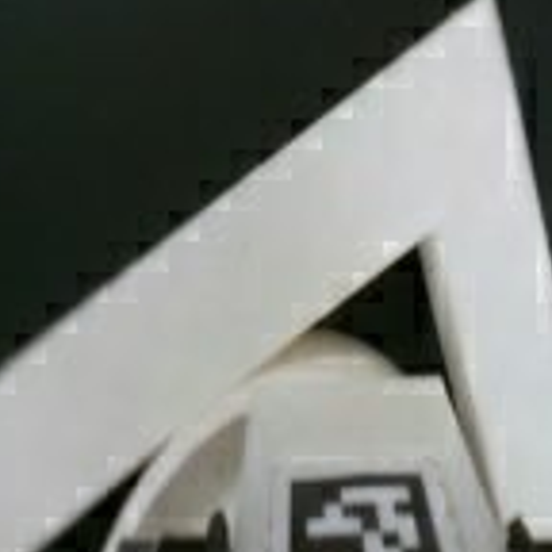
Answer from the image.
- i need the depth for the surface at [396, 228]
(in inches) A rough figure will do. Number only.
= 5
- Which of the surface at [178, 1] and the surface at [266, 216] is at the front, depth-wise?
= surface at [266, 216]
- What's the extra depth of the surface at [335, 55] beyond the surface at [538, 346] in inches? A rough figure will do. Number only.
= 1
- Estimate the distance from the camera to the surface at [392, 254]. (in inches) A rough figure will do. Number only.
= 5
